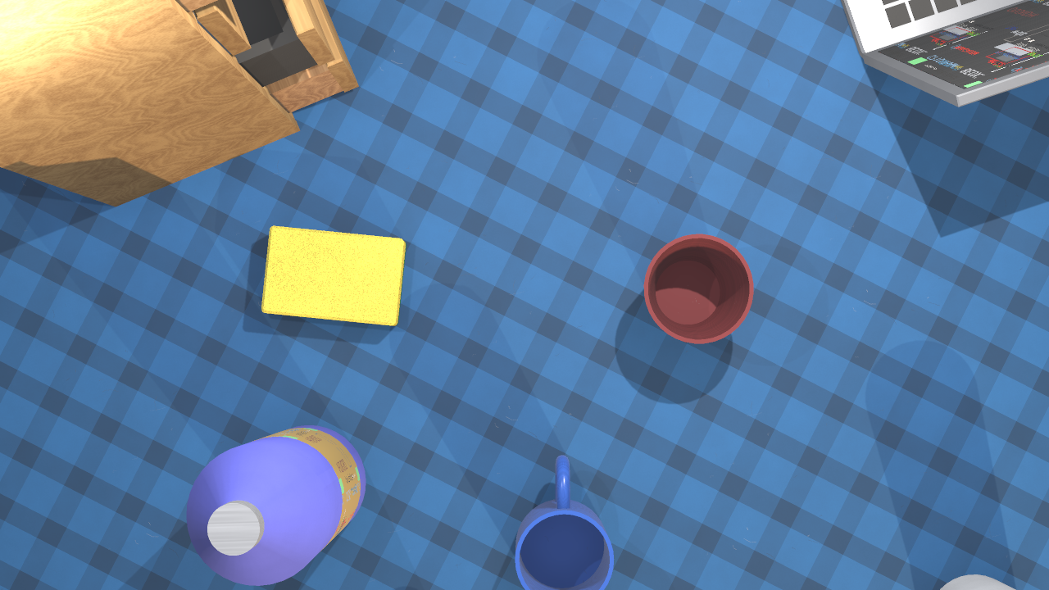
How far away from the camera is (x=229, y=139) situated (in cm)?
113.4

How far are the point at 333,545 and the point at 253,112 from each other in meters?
0.343

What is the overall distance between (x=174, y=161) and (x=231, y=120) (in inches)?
3.24

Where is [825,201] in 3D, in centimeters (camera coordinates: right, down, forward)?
(23.3, -7.2, 120.7)

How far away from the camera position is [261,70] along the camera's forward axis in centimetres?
103.5

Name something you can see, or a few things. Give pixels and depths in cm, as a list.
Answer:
- bottle (274,503): 92.5 cm
- cup (698,288): 120.1 cm

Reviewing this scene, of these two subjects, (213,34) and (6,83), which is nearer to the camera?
(6,83)

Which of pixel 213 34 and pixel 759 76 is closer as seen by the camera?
pixel 213 34

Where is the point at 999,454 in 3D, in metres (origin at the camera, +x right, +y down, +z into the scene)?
(0.366, 0.123, 1.201)

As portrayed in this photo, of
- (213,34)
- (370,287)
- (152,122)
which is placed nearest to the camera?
(213,34)

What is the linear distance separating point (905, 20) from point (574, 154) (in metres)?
0.274

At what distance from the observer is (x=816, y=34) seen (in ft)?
3.975

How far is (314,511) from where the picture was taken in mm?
955

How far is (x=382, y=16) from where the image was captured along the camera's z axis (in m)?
1.212

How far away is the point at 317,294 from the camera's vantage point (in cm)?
117.4

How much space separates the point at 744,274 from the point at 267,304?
357 mm

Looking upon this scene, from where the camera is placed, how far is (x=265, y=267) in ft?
3.861

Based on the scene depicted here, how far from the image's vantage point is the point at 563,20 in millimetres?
1212
